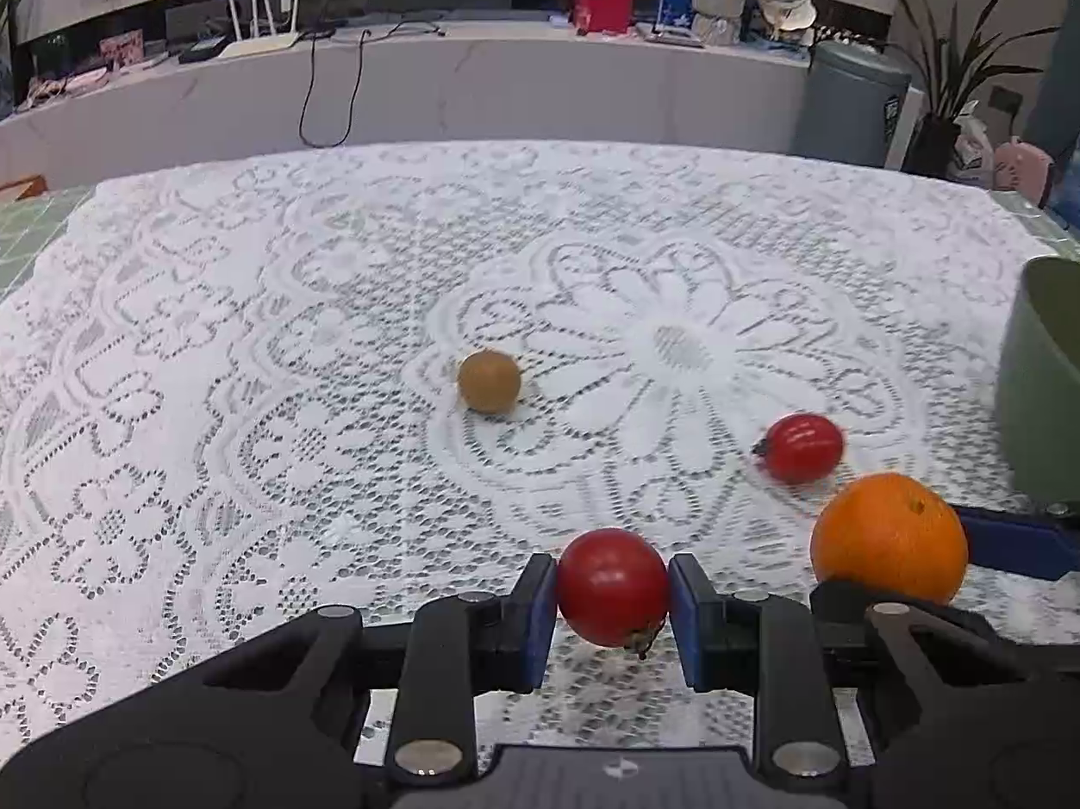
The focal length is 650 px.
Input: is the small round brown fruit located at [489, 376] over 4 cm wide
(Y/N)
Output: N
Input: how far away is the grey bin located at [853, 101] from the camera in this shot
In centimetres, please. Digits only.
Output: 133.4
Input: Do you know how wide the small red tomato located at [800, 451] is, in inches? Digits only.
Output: 1.2
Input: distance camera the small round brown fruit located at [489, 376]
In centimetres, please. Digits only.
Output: 26.2
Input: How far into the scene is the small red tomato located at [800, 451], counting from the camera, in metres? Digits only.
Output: 0.248
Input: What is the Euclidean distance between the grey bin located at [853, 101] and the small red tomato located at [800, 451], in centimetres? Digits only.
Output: 141.9
